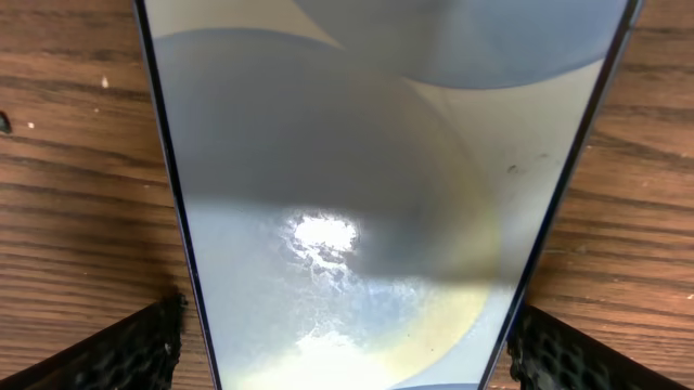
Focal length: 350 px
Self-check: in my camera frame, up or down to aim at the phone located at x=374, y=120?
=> Up.
